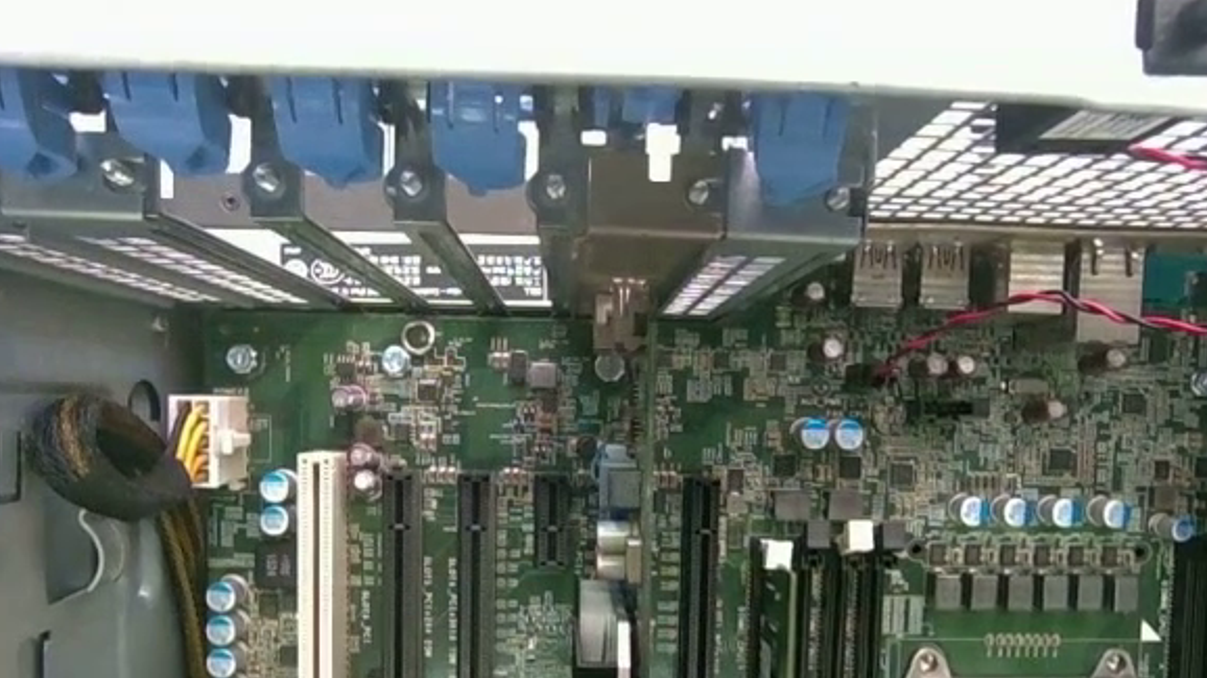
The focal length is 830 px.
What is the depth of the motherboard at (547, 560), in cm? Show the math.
True size ≈ 27.3 cm
Opposite edges: (210, 546), (1172, 588)
Size in the image = √((1172 − 210)² + (588 − 546)²) = 963 px
Distance = focal length × true size / size in the image = 830 × 27.3 / 963 = 23.5 cm
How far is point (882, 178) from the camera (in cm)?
16.0
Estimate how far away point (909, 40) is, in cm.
7.7
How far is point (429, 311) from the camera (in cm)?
22.5
